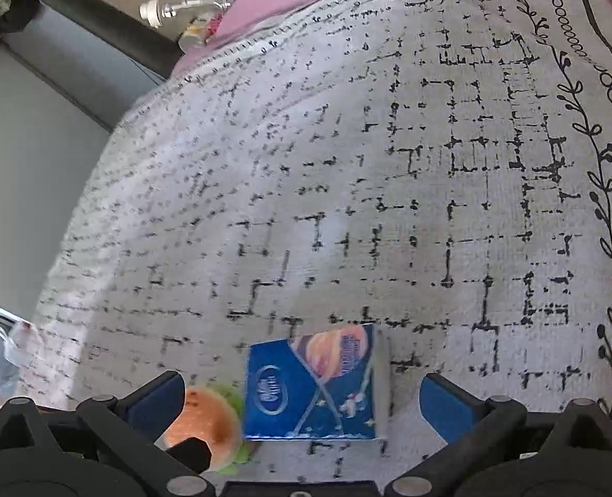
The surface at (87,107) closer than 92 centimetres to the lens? nope
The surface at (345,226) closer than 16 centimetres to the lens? nope
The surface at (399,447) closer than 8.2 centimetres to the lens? nope
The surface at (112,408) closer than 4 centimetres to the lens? nope
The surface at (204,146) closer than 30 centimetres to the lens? nope
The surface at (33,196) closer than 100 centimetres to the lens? nope
